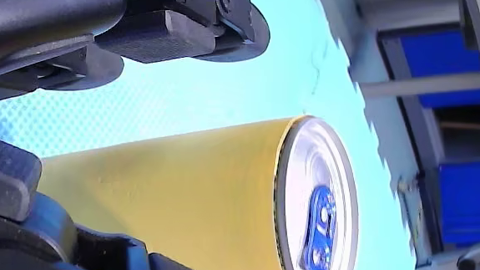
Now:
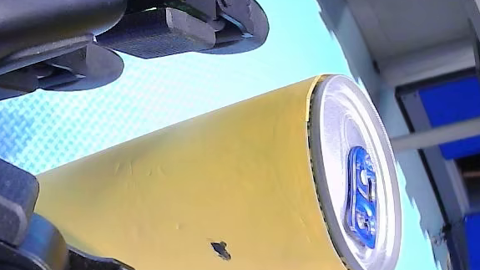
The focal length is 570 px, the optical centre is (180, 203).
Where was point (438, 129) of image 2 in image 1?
[419, 79]
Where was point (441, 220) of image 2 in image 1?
[415, 166]
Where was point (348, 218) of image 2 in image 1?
[305, 256]
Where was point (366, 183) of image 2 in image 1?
[325, 219]
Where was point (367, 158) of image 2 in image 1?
[329, 194]
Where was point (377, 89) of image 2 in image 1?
[358, 32]
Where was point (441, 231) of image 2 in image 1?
[414, 178]
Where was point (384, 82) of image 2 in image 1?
[366, 25]
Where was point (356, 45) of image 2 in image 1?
out of view
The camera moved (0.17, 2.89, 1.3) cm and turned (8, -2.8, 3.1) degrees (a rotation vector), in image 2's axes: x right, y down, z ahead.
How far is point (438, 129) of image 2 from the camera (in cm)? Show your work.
Match in image 1: (419, 79)
Lens distortion: too large to triangulate
Estimated depth ≈ 174.2 cm
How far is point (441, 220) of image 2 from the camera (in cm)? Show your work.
Match in image 1: (415, 166)
Lens distortion: too large to triangulate
Estimated depth ≈ 275.9 cm
